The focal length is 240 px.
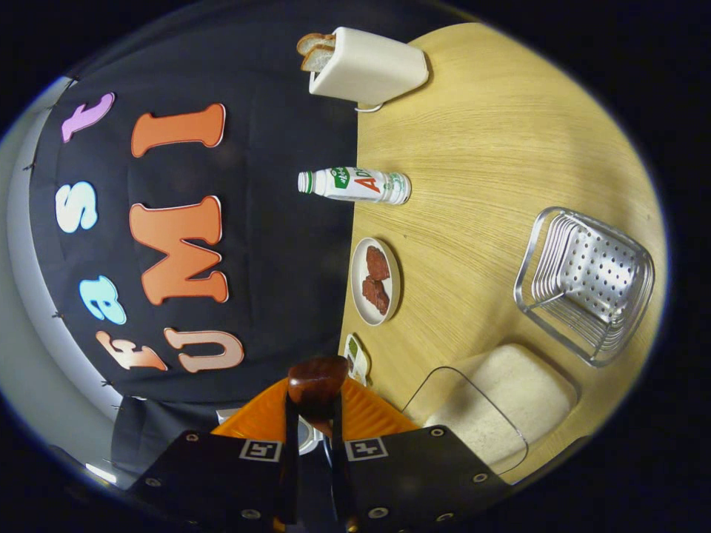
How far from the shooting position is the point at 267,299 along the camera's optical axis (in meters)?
0.802

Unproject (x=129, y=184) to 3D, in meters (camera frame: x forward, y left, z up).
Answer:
(0.439, 0.685, 0.309)

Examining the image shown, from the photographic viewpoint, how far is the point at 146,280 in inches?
22.60

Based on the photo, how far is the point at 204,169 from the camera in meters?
0.539

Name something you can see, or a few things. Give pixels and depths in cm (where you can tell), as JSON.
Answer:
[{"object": "small bottle", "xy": [358, 185], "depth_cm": 35.9}, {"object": "small dish", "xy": [358, 355], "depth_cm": 67.2}, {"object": "wooden spoon", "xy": [318, 381], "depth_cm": 9.8}, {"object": "wire chopstick holder", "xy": [586, 285]}, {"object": "wooden table", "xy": [486, 133]}]

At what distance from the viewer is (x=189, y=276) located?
0.641 meters

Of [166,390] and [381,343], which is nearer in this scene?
[381,343]

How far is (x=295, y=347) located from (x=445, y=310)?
31.72 inches

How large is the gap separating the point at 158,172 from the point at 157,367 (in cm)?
98.2

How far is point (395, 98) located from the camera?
36.1 centimetres

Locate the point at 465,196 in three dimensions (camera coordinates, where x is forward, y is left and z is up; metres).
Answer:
(0.287, -0.154, 0.106)

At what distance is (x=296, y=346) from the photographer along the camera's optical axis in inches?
37.97

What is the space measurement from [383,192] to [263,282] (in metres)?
0.569

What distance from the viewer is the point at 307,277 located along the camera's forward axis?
830mm

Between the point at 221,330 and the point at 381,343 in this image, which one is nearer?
the point at 381,343

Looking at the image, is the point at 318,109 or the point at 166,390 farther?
the point at 166,390

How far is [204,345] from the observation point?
2.554 feet

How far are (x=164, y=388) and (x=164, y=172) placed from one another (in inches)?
47.24
